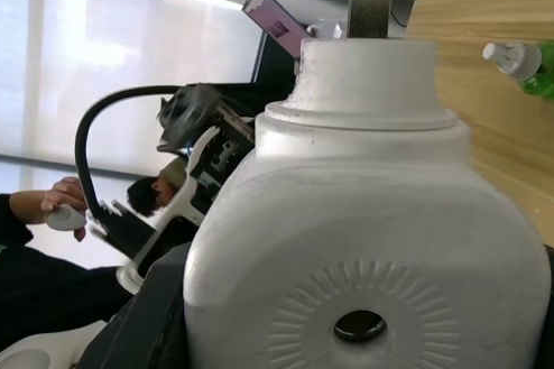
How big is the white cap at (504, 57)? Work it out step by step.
Physical size ≈ 4.6 cm
Edges: (484, 54), (540, 65)
Size in pixels = √((540 − 484)² + (65 − 54)²) = 57 px
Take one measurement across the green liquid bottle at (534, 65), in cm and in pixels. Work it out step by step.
Physical size ≈ 4.2 cm
Edges: (534, 45), (534, 94)
Size in pixels = 94 − 45 = 49 px
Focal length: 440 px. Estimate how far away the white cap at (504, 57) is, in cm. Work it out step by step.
Depth = focal length × physical size / size in pixels = 440 × 4.6 / 57 = 35.5 cm
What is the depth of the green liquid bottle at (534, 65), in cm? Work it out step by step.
Depth = focal length × physical size / size in pixels = 440 × 4.2 / 49 = 37.7 cm
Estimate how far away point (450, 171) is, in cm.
6.5
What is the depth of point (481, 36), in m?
0.48
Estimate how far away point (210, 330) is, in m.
0.07
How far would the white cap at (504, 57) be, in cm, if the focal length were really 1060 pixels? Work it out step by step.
Depth = focal length × physical size / size in pixels = 1060 × 4.6 / 57 = 85.5 cm
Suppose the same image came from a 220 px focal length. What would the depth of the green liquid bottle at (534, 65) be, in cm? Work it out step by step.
Depth = focal length × physical size / size in pixels = 220 × 4.2 / 49 = 18.9 cm
